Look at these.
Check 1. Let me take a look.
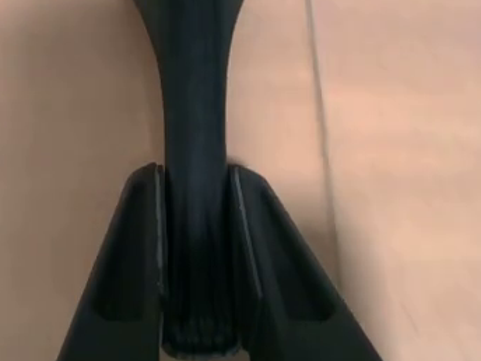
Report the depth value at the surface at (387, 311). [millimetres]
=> about 140 mm
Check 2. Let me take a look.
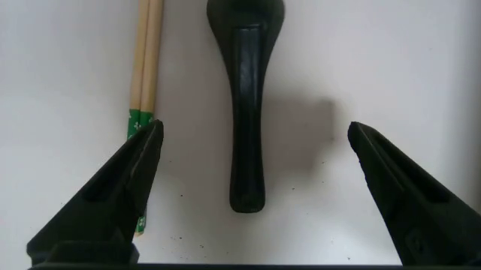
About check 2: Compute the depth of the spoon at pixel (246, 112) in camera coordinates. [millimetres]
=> about 151 mm
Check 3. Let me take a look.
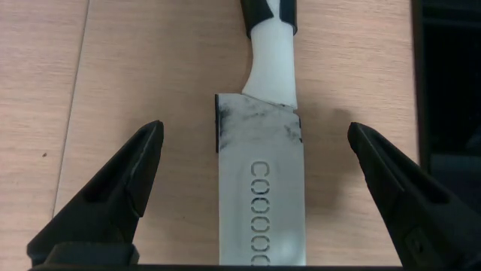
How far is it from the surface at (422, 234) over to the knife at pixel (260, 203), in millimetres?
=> about 62 mm
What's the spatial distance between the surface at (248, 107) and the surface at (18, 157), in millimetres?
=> about 125 mm
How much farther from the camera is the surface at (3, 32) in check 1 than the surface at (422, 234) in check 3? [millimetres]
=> 82 mm
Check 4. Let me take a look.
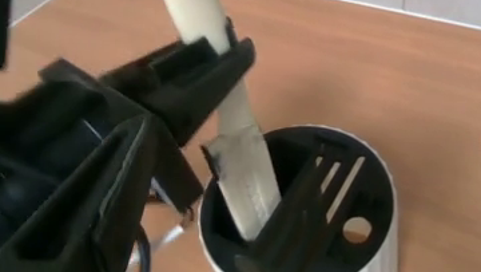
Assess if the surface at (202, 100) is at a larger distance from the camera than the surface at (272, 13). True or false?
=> false
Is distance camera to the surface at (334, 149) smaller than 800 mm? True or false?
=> true
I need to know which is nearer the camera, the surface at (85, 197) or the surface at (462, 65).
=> the surface at (85, 197)
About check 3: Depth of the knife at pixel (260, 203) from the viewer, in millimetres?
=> about 115 mm
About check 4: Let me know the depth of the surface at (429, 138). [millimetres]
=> about 554 mm
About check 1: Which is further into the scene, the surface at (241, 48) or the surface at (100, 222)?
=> the surface at (241, 48)
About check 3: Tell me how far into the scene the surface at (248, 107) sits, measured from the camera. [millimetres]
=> about 123 mm
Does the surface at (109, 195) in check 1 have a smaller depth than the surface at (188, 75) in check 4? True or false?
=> true
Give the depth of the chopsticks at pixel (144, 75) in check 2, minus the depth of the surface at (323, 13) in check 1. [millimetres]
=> -27 mm
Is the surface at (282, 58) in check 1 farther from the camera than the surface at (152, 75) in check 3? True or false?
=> true
